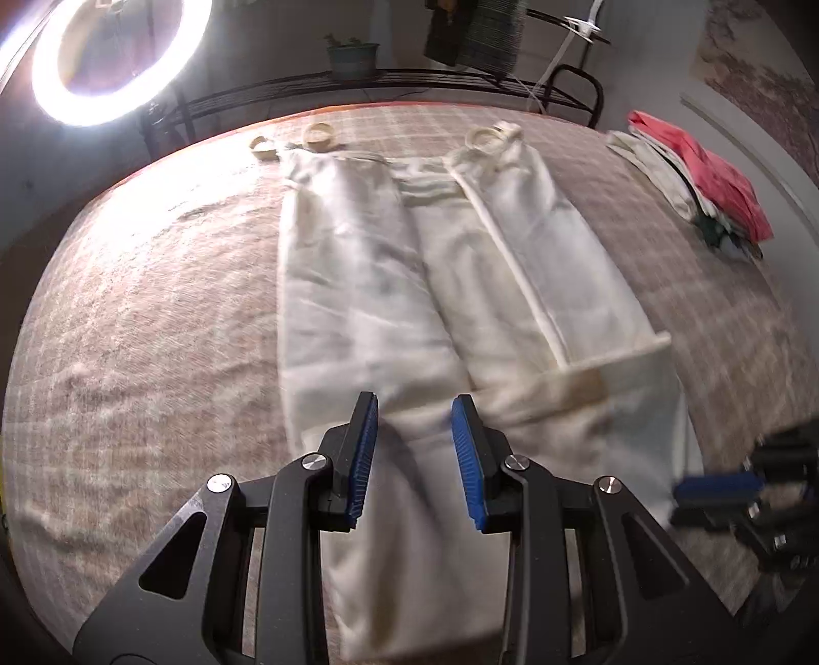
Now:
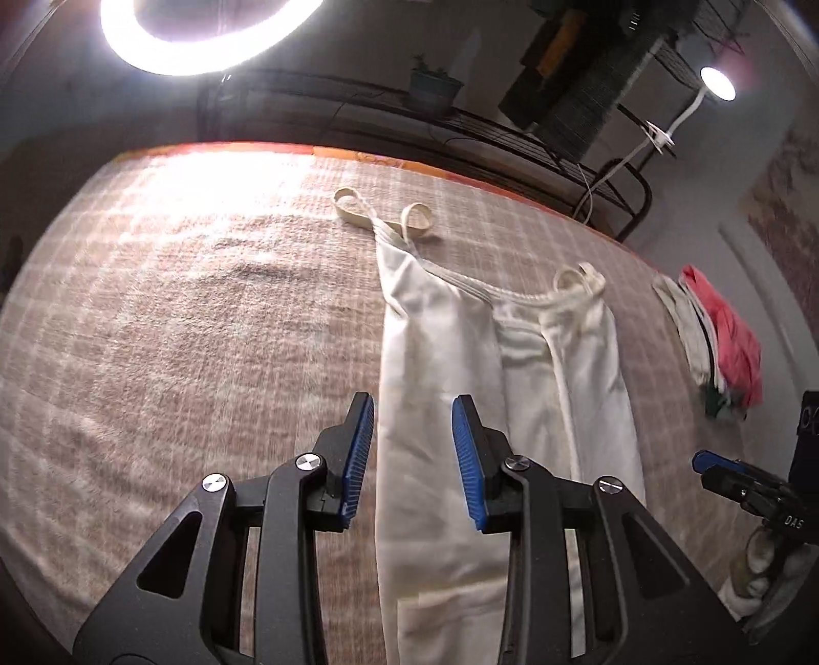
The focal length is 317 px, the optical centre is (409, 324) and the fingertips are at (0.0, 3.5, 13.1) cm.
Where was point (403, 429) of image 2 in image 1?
[299, 263]
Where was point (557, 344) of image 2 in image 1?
[466, 177]
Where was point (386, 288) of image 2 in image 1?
[286, 180]
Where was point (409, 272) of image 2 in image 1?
[299, 160]
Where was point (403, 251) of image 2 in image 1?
[294, 150]
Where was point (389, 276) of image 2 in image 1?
[286, 170]
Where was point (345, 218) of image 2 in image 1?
[260, 157]
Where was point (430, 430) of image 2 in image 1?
[327, 260]
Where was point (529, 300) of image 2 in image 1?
[438, 159]
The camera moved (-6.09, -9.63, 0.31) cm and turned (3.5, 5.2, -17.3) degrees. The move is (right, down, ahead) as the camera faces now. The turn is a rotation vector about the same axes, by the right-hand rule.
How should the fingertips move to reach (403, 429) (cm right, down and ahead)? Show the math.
Same point in image 1: (299, 263)
Lens distortion: small
Without the rotation = (299, 263) rotated by (-3.5, -5.2, 17.3) degrees = (289, 246)
Disparity in y = 246 - 429 = -183 px
Pixels from centre = 246 - 324 = -78 px
Depth = (focal length * move down - pixels from centre * move ahead) / disparity = (317 * (-9.63) - (-78) * 0.31) / (-183) = (-3052.71 - (-24.18)) / (-183) = -3028.53 / (-183) = 16.5 cm
Right of the camera ~ -0.3 cm
Down from the camera ~ 5.8 cm
Offset = (right, down, depth) - fingertips = (-0.3, 5.8, 16.5) - (0.0, 3.5, 13.1) = (-0.3, 2.3, 3.4) cm
Would the fingertips close on that exact spot? no
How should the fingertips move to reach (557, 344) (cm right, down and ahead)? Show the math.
Same point in image 1: (466, 177)
Lens distortion: too large to triangulate
Estimated depth ~ 22.8 cm
Right of the camera ~ 11.5 cm
Down from the camera ~ 1.6 cm
Offset = (right, down, depth) - fingertips = (11.5, 1.6, 22.8) - (0.0, 3.5, 13.1) = (11.5, -1.9, 9.7) cm
Would the fingertips close on that exact spot? no
